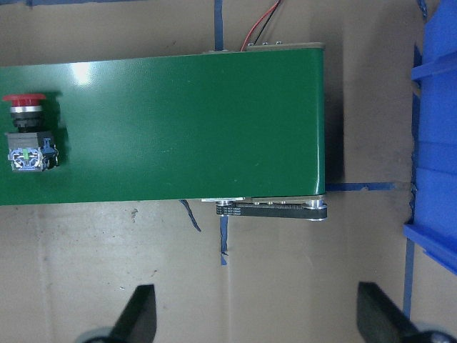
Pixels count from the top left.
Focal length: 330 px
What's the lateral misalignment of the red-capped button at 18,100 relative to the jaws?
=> It's 9.0 inches left.
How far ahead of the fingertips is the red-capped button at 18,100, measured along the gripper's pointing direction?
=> Estimated 7.5 inches.
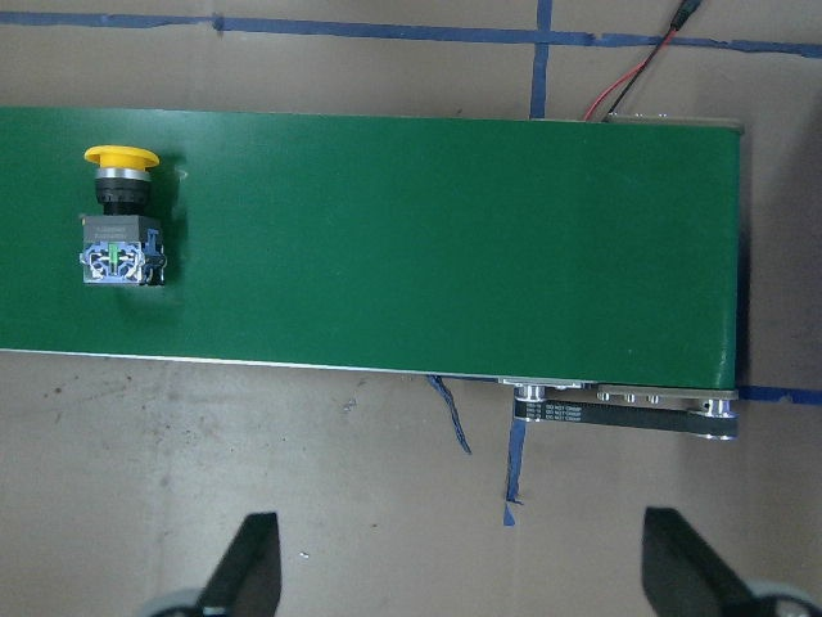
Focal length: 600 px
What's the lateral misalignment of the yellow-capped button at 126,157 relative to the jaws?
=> It's 7.0 inches left.
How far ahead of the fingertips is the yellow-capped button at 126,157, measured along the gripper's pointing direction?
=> Estimated 7.8 inches.
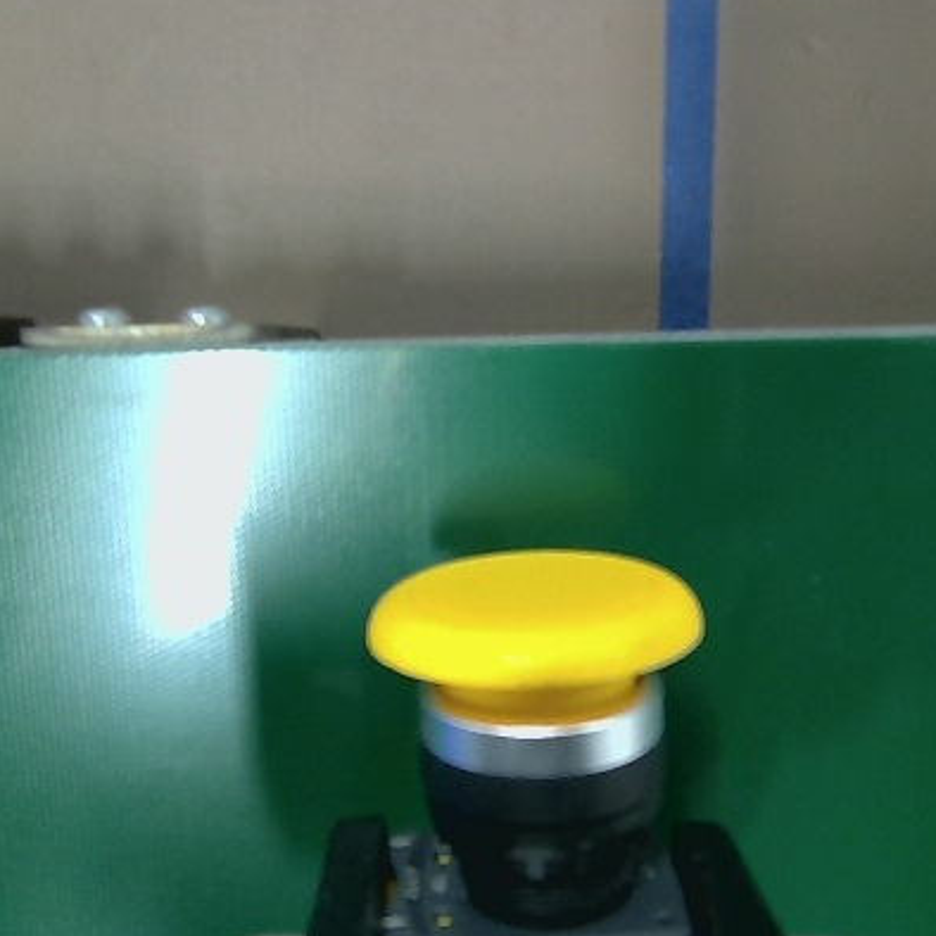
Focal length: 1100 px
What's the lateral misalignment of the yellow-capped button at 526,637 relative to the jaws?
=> It's 0.2 inches left.
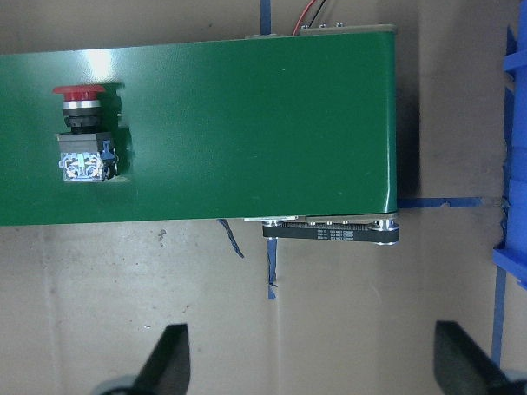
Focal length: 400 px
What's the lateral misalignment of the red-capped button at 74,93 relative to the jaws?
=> It's 7.0 inches left.
